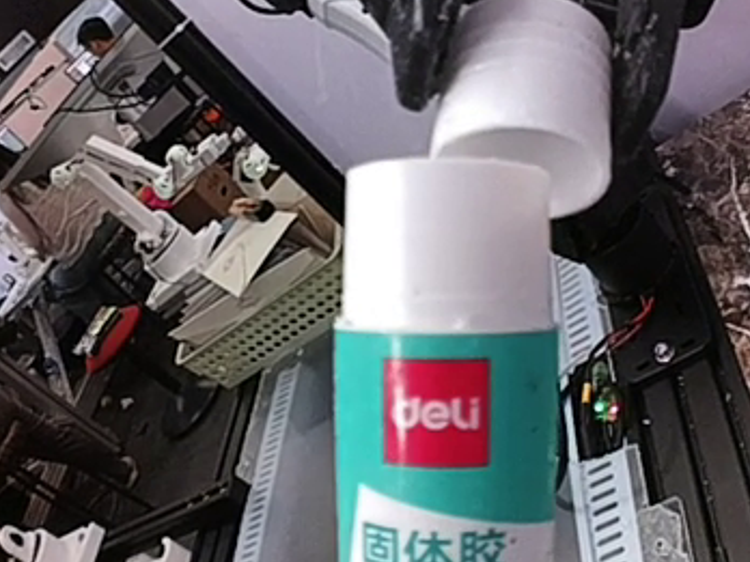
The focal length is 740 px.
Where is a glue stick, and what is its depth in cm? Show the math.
Location: (445, 330)
Opposite edges: (339, 455), (554, 455)
Apparent size = 554 - 339 = 215 px
Actual size ≈ 2.1 cm
Depth = focal length × actual size / apparent size = 740 × 2.1 / 215 = 7.2 cm
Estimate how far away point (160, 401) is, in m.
3.177
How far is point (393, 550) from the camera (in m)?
0.066
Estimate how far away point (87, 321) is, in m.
3.138
